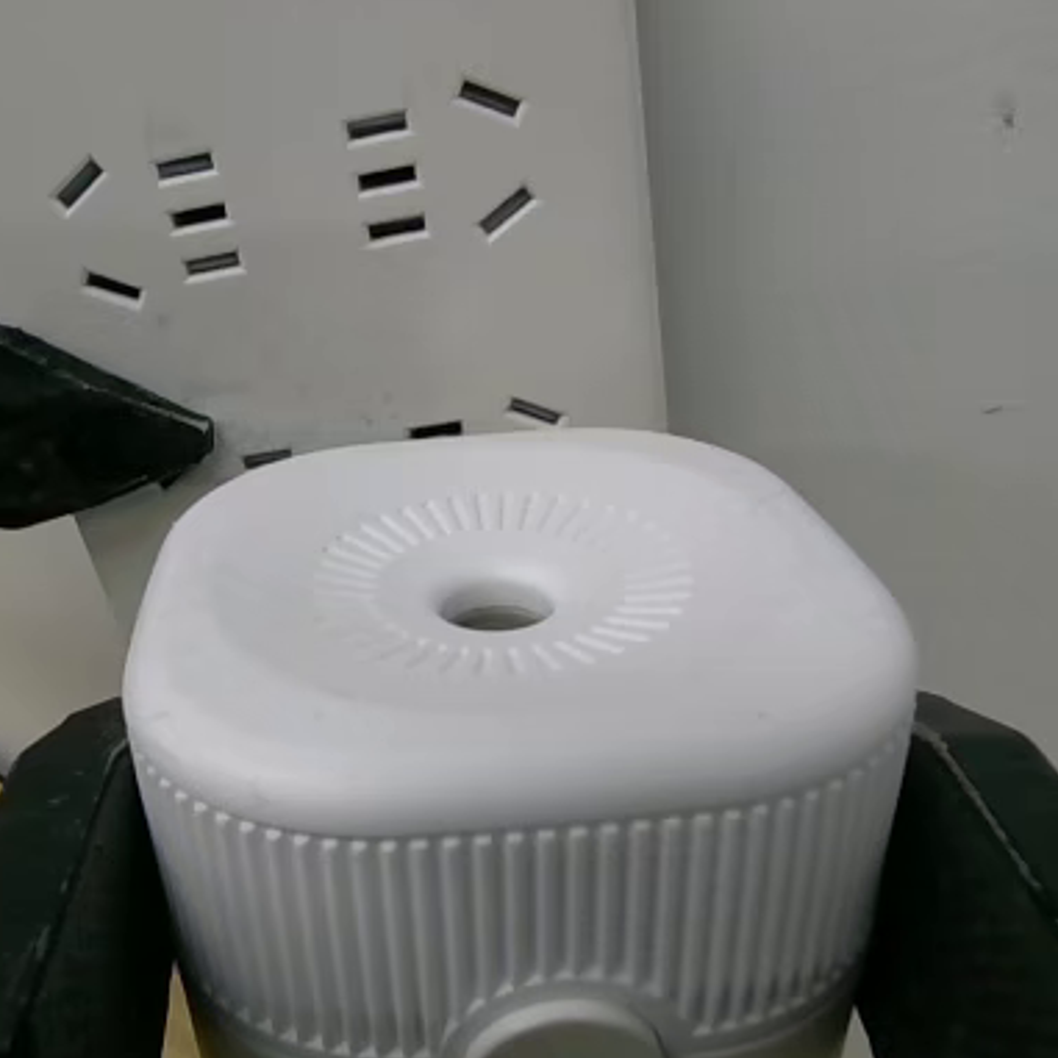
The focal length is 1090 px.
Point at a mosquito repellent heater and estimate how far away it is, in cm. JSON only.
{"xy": [515, 817], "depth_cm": 6.3}
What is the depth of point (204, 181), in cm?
12.3
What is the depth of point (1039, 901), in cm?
6.3
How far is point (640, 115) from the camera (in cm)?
11.5
